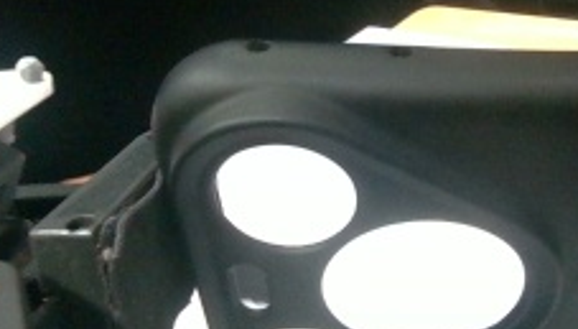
(1) So how far away from us is the spot at (403, 182) in this picture? Answer in centimetres. Leave out the unit.
Solution: 7.0
(2) Based on this photo, what's the distance between the spot at (345, 164) and the spot at (553, 307)? Answer in centimetres. Leave out the unit.
Solution: 4.0
(3) camera to the spot at (345, 164) distance pls
Answer in centimetres. Leave out the unit.
Solution: 7.0
(4) please estimate depth for the spot at (268, 24)
Answer in centimetres. Leave out the unit.
Solution: 123.8
(5) Out of the spot at (566, 167) and the spot at (82, 75), which one is the farther away?
Solution: spot at (82, 75)
(6) distance from camera to the spot at (553, 307)? Answer in centimetres. Leave out the unit.
Solution: 7.9
